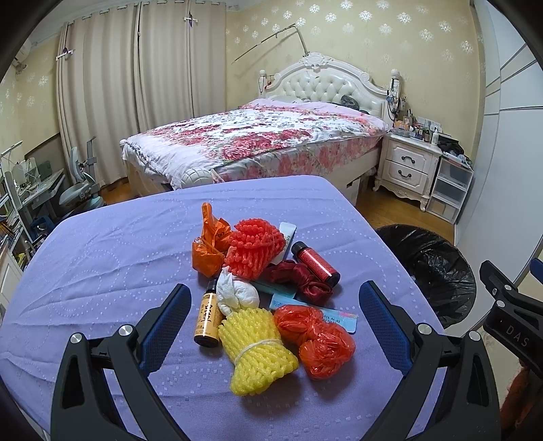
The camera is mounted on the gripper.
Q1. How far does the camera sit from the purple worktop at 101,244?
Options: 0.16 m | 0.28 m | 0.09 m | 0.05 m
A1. 0.28 m

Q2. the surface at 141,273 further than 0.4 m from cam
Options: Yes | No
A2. No

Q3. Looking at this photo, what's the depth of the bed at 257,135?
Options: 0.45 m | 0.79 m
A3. 0.79 m

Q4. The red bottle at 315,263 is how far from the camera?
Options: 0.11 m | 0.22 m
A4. 0.22 m

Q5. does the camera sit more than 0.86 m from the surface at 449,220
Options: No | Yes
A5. Yes

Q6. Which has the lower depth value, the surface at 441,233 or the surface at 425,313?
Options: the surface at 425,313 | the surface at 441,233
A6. the surface at 425,313

